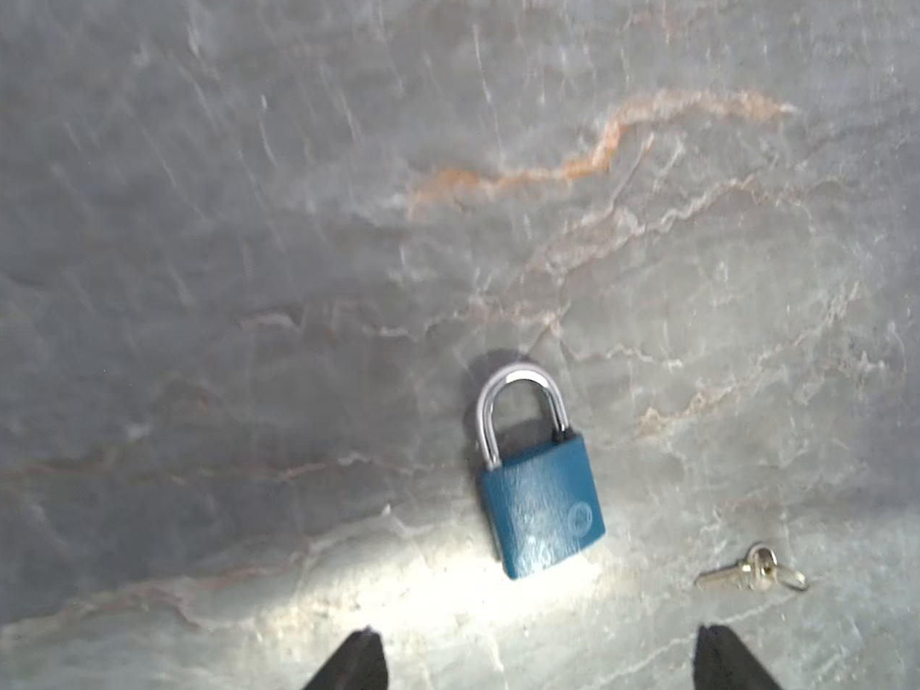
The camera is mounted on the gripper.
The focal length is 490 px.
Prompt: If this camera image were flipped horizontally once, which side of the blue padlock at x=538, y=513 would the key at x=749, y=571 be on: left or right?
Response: Left.

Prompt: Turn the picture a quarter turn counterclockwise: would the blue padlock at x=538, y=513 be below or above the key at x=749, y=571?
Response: Below.

